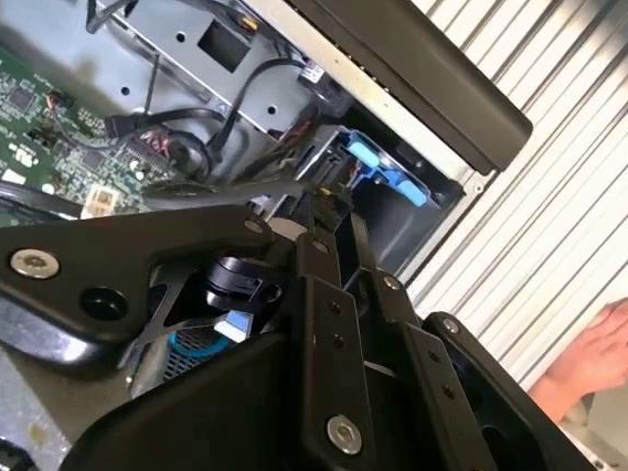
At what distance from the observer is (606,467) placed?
59.6cm

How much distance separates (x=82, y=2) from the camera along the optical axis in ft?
0.99

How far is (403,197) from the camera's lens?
0.28m

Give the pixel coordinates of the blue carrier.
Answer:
(381, 168)

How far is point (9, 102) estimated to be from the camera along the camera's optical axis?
0.30 meters

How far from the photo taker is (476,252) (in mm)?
410

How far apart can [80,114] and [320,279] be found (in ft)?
0.94

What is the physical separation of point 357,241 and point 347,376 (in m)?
0.07

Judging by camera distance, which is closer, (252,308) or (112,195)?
(252,308)

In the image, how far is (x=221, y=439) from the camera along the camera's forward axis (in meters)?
0.06

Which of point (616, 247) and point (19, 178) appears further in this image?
point (616, 247)

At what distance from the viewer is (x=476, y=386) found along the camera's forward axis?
0.10 m

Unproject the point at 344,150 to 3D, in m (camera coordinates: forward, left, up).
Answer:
(0.215, -0.015, 0.042)

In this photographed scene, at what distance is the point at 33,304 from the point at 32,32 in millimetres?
323

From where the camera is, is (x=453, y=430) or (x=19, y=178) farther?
(x=19, y=178)

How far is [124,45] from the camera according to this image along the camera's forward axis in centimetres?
31.3

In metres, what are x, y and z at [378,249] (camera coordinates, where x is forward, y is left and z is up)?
(0.265, -0.039, -0.009)

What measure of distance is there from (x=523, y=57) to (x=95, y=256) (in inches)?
15.57
